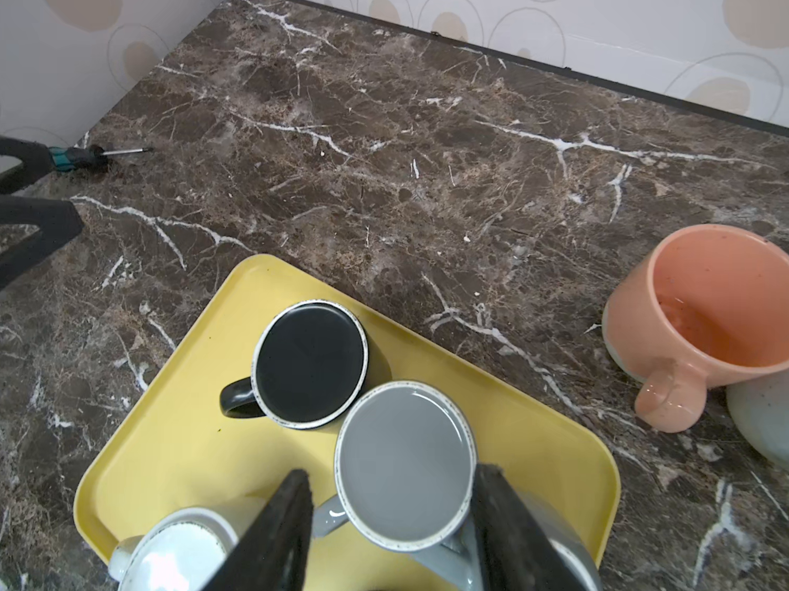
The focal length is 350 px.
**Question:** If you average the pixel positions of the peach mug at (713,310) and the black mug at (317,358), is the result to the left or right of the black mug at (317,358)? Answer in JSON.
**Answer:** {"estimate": "right"}

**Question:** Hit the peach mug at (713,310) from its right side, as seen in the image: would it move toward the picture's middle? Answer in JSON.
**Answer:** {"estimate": "yes"}

